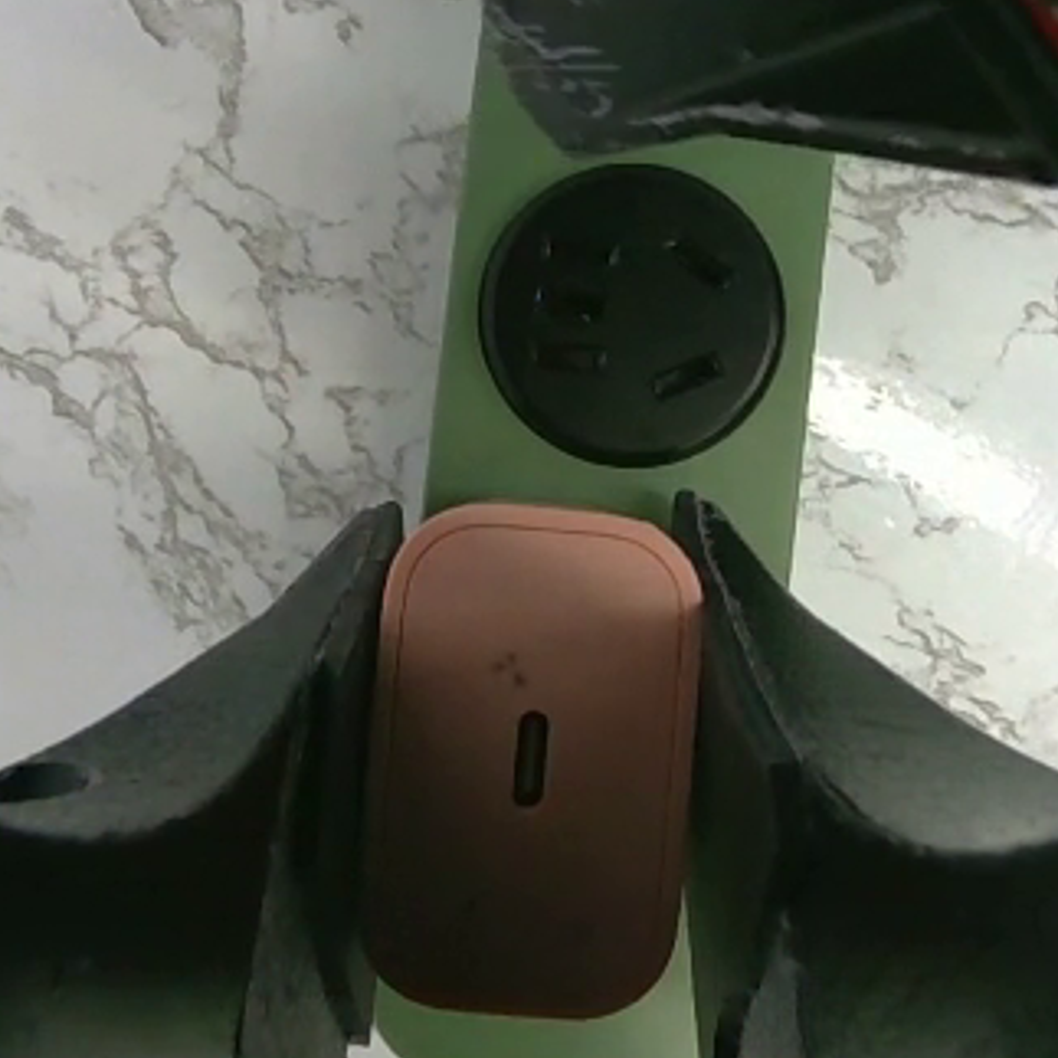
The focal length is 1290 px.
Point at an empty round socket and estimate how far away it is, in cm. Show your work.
Position in the image: (633, 316)
Opposite edges: (483, 316), (784, 316)
Apparent size = 784 - 483 = 301 px
Real size: about 3.6 cm
Distance from the camera = focal length * real size / apparent size = 1290 * 3.6 / 301 = 15.4 cm
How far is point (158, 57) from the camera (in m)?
0.185
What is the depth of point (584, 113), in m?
0.118
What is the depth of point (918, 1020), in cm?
5.7
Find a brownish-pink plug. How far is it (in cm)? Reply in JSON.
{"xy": [535, 794], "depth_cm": 11.0}
